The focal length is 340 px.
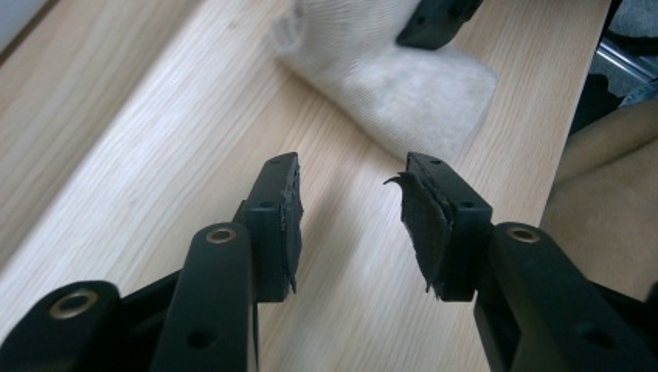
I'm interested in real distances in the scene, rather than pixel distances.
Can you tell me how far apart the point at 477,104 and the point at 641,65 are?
122.9cm

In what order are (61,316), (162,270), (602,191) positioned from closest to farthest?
(61,316) < (162,270) < (602,191)

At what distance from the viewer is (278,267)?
0.077 metres

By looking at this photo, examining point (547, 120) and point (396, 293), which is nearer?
point (396, 293)

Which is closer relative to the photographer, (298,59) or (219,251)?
(219,251)

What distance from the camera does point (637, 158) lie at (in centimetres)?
20.1

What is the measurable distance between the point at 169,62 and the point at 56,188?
0.063 m

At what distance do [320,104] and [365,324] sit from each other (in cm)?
9.0

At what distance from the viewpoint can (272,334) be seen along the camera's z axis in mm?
122

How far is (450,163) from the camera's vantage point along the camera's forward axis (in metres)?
0.147

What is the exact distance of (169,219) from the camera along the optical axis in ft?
0.406

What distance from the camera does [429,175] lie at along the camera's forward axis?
88 mm

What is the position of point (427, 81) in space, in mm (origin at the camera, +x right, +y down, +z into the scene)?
(40, -43, 138)

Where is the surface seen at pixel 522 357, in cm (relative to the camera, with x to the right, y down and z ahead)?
(3.1, 2.8, 5.4)

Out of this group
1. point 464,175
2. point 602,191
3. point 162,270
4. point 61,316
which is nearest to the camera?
point 61,316

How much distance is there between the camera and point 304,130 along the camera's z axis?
139 mm

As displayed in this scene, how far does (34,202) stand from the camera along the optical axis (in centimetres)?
11.7

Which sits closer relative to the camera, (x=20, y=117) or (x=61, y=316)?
(x=61, y=316)

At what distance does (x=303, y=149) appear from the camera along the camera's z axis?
13.8 centimetres

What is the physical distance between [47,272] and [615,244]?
24.9 cm

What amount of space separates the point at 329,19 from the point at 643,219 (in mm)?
189

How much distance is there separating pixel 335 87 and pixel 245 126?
0.129ft

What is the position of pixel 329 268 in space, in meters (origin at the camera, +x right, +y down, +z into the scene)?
(0.000, 0.032, 0.130)
